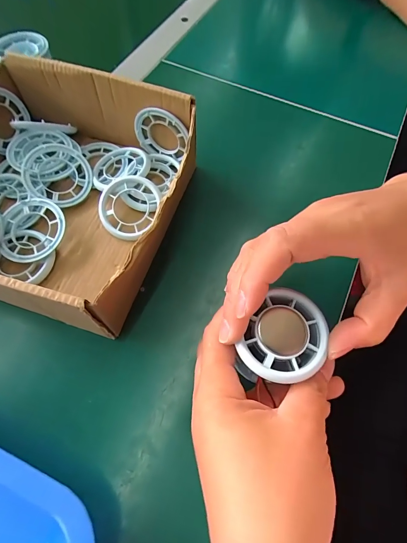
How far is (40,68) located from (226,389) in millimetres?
307

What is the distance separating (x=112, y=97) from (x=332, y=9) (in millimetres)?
462

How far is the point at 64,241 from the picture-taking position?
26.9cm

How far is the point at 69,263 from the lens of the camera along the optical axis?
26.0cm

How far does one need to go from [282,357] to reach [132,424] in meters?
0.116

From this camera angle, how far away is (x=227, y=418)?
153mm

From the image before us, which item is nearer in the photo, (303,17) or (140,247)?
(140,247)

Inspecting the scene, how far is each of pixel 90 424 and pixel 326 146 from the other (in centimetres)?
39.9

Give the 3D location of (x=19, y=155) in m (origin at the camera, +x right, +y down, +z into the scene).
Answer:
(-0.173, -0.109, 0.288)

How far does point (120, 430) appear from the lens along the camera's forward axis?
0.209 meters

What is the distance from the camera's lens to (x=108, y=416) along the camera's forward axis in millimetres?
213

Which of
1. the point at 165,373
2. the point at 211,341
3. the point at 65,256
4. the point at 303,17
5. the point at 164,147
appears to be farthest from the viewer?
the point at 303,17

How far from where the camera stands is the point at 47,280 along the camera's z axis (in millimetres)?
255

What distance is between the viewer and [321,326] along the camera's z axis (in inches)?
7.31

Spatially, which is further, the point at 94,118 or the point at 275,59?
the point at 275,59

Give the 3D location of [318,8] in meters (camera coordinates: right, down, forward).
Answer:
(0.191, -0.436, 0.508)

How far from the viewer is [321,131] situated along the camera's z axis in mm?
375

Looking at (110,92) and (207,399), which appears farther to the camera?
(110,92)

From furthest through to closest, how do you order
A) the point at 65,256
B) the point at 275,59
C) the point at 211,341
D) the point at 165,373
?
the point at 275,59, the point at 65,256, the point at 165,373, the point at 211,341

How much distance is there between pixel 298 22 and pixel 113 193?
52.1cm

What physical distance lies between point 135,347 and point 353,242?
17.0 cm

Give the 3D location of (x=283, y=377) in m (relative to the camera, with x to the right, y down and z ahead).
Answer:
(0.045, 0.060, 0.172)

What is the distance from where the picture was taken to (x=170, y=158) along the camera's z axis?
0.975ft
